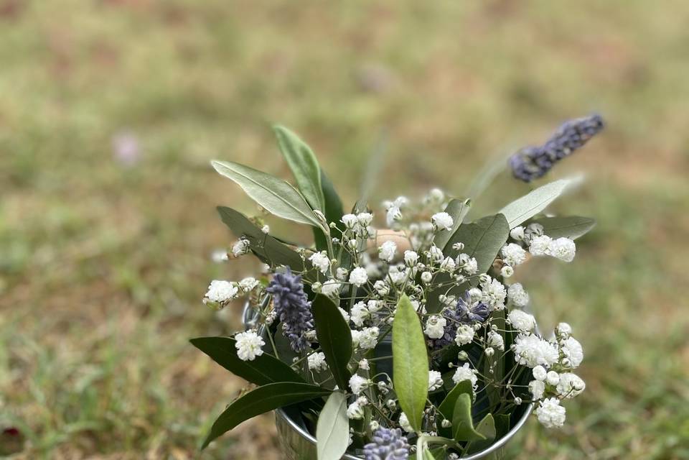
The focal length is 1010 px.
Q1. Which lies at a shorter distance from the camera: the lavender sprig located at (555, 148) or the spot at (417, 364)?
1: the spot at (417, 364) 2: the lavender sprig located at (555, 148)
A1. 1: the spot at (417, 364)

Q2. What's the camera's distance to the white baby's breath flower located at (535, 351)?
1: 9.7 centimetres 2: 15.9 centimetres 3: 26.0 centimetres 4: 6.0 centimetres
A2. 3: 26.0 centimetres

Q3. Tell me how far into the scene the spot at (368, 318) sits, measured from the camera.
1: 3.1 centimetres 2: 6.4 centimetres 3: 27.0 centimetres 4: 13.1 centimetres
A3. 3: 27.0 centimetres

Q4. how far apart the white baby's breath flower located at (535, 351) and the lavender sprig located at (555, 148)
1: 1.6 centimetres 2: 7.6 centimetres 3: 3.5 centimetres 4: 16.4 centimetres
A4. 2: 7.6 centimetres

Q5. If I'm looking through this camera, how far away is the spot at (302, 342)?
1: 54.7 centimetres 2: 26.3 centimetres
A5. 2: 26.3 centimetres

